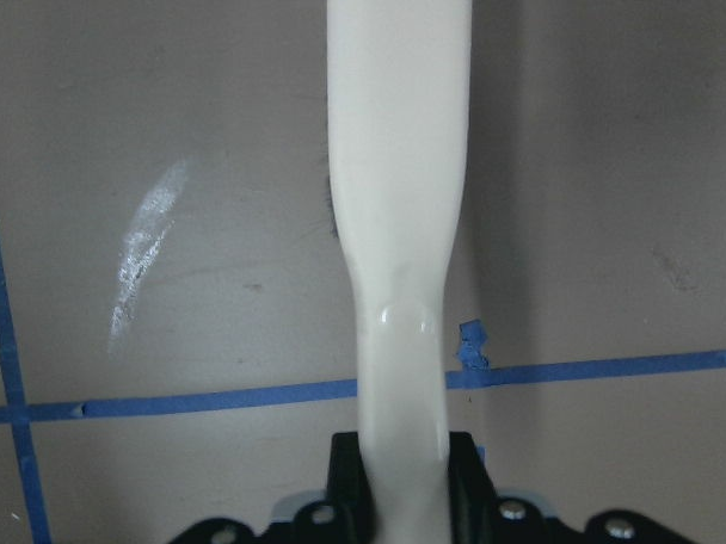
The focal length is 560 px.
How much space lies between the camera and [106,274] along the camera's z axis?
282mm

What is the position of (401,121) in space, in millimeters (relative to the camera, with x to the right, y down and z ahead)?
(10, -40, 146)

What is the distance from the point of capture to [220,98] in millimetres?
268

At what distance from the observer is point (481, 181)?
27.5 cm

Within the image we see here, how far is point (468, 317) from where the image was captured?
28.5 centimetres

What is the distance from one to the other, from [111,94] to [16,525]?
0.24 meters

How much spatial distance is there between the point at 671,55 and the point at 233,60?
21.1 centimetres

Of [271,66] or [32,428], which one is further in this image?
[32,428]

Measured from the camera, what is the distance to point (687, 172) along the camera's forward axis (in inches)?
10.80

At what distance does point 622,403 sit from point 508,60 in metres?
0.18

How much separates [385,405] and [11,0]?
0.871 feet

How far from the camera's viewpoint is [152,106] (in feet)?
0.88

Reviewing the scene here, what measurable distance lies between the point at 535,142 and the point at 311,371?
0.16 metres

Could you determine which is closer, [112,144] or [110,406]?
[112,144]

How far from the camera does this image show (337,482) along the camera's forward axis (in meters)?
0.13

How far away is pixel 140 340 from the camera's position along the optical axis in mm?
287

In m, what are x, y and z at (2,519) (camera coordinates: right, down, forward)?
(-0.198, 0.137, 0.303)

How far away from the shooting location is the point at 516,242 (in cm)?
27.9

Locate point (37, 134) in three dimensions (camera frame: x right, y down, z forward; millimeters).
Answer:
(-160, -68, 271)

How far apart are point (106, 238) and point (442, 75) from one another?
20.3cm
